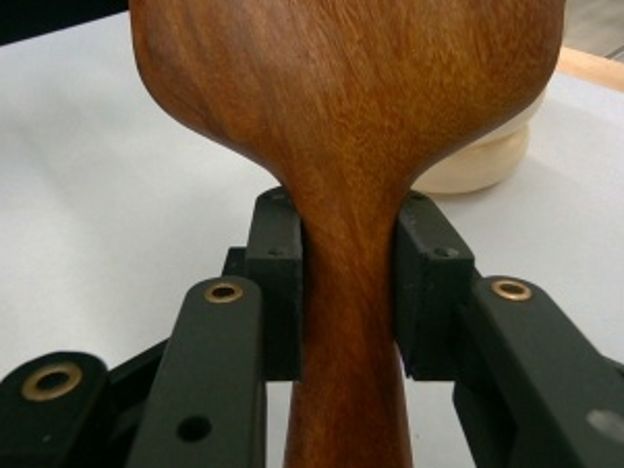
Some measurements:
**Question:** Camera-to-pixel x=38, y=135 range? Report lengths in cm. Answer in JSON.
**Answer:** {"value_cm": 33.1}

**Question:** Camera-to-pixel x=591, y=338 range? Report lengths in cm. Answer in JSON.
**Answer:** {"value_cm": 19.2}

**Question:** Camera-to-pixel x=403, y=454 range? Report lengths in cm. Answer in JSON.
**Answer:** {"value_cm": 9.4}

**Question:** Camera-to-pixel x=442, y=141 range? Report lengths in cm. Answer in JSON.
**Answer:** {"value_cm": 9.1}

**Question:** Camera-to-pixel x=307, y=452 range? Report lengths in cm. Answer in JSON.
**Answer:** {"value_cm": 8.9}

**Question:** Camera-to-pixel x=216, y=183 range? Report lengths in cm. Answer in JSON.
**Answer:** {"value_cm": 28.1}

